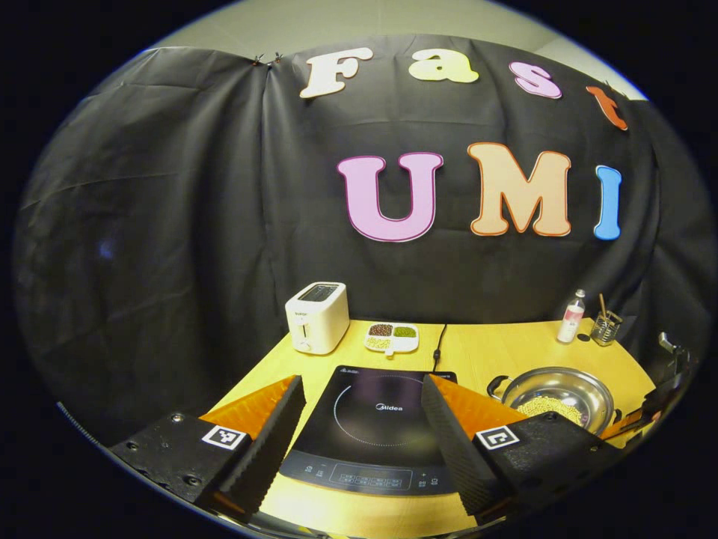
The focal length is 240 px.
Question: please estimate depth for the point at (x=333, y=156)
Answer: 0.665 m.

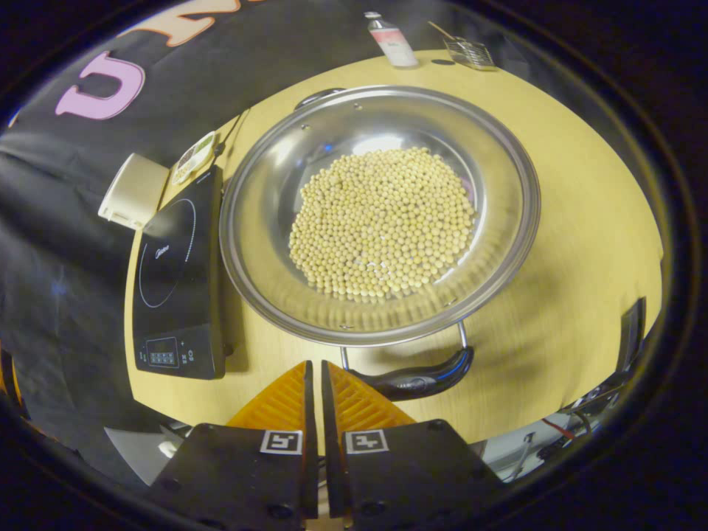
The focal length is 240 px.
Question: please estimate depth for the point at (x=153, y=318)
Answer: 0.237 m.

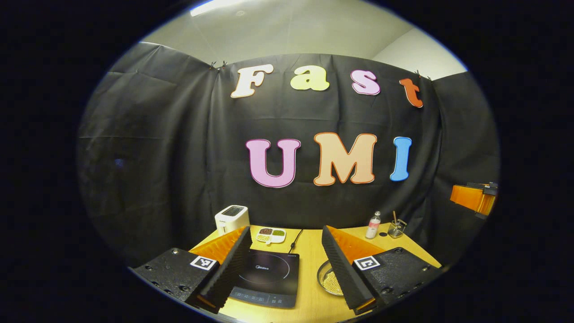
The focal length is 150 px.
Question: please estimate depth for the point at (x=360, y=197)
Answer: 0.736 m.

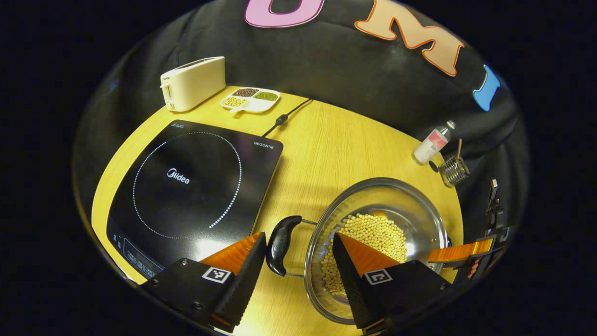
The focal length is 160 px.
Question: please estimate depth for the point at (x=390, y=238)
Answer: 0.199 m.

